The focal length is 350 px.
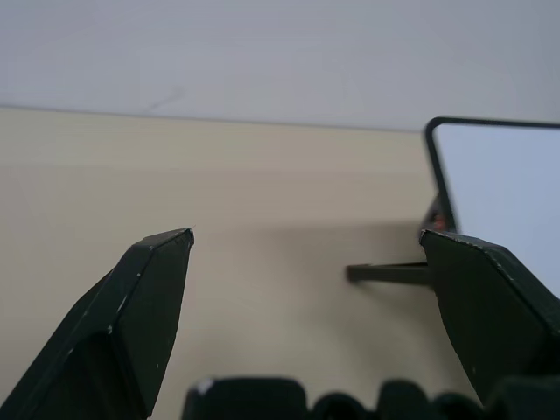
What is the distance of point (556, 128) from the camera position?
0.752 feet

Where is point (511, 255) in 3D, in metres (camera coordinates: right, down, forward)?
(0.050, 0.009, 0.074)

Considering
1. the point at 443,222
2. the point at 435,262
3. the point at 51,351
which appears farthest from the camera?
the point at 443,222

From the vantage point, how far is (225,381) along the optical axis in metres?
0.05

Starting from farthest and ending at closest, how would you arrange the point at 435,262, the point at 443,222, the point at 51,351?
the point at 443,222 → the point at 435,262 → the point at 51,351

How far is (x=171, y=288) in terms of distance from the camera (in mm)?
83

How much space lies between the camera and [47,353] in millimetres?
56

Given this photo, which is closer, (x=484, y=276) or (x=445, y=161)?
(x=484, y=276)

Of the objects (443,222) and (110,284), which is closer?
(110,284)

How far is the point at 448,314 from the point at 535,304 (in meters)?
0.03

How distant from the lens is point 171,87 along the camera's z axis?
1.486 feet

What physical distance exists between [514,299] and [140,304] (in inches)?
2.79

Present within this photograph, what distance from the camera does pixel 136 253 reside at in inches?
2.86

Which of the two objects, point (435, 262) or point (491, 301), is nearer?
point (491, 301)

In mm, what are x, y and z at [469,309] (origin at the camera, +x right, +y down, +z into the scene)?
(43, 22, 78)

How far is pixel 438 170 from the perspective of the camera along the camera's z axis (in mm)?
209

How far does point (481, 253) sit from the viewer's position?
7.4 centimetres

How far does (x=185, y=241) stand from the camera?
0.10 m

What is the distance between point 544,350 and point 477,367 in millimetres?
19

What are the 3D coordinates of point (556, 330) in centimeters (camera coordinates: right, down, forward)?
(4.7, 2.0, 5.8)

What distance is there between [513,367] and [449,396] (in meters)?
0.02

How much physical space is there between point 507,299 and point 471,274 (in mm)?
11
